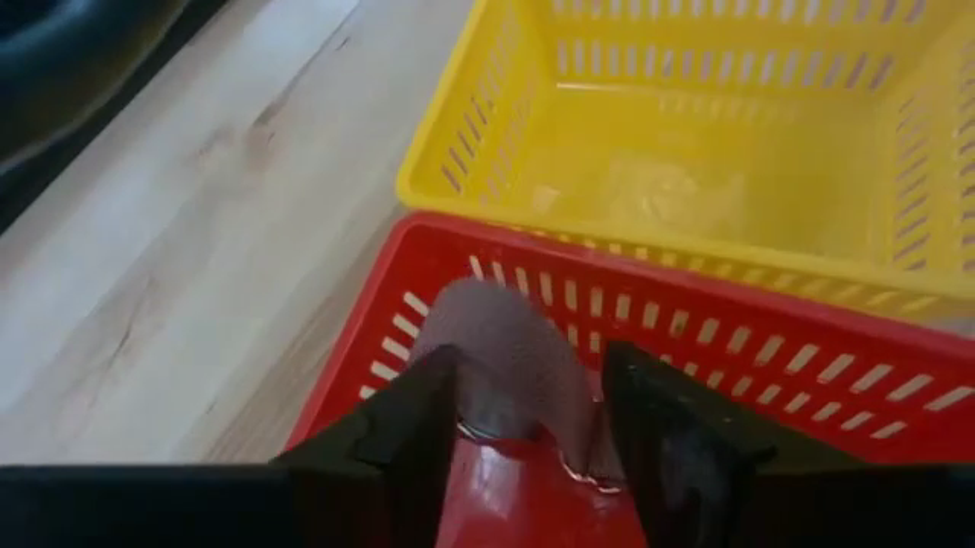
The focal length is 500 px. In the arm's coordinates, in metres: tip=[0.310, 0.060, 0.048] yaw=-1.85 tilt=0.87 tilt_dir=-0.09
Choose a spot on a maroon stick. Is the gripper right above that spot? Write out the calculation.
Maroon stick: at (511, 366)
Spot straight below the gripper: (538, 370)
Offset right in the picture ≈ -0.006 m
Offset up in the picture ≈ 0.000 m
Picture right, in the arm's axes = (cos(yaw), sin(yaw)) = (cos(-1.85), sin(-1.85)) = (-0.276, -0.961)
Picture up, in the arm's axes = (-sin(yaw), cos(yaw)) = (0.961, -0.276)
Move = offset right × picture right + offset up × picture up = -0.006 × (-0.276, -0.961) + 0.000 × (0.961, -0.276) = (0.002, 0.006) m
Goal = tip + move = (0.310, 0.060) + (0.002, 0.006) = (0.312, 0.066) m
Length of the move = √(0.002² + 0.006²) = 0.006 m
Lined up (within 0.02 m)? 0.006 < 0.02, so yes
